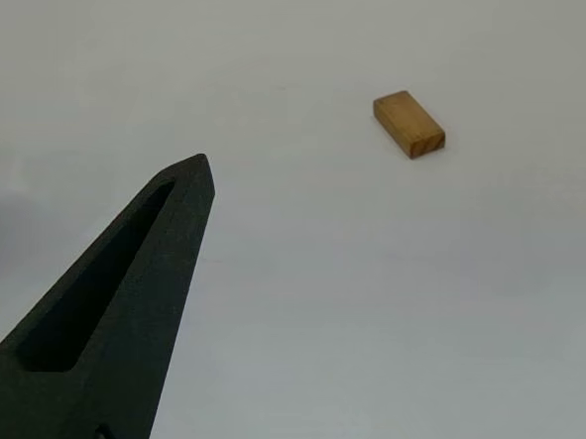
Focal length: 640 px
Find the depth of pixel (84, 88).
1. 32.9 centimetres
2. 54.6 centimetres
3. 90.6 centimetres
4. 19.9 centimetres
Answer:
2
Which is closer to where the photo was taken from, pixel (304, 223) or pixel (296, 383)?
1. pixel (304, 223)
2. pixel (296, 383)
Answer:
2
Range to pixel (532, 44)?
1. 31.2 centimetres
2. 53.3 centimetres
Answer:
2
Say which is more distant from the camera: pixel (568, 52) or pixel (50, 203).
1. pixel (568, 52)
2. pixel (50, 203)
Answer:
1
